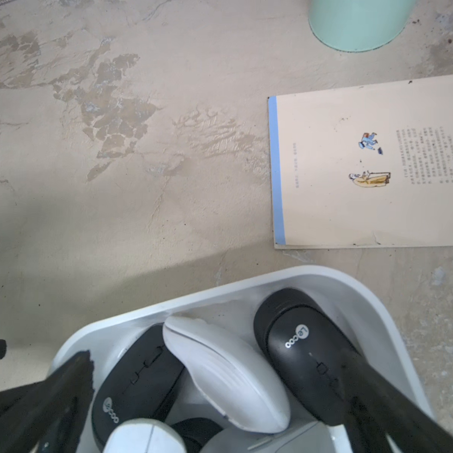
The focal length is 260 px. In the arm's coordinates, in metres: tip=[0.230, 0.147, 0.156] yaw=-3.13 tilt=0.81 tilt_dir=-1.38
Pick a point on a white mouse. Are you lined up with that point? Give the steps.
White mouse: pixel (236, 379)
Spot straight below the gripper: (236, 349)
Gap right in the picture ~ 0.000 m
Gap up in the picture ~ -0.015 m
Picture right, in the arm's axes = (cos(yaw), sin(yaw)) = (cos(-3.13), sin(-3.13)) = (-1.000, -0.012)
Picture up, in the arm's axes = (-sin(yaw), cos(yaw)) = (0.012, -1.000)
Move = gap right * picture right + gap up * picture up = 0.000 * (-1.000, -0.012) + (-0.015) * (0.012, -1.000) = (0.000, 0.015) m
New position = tip + move = (0.230, 0.147) + (0.000, 0.015) = (0.230, 0.162) m
Length of the move = sqrt(0.000**2 + 0.015**2) = 0.015 m
Lined up (within 0.02 m)? 0.015 < 0.02, so yes
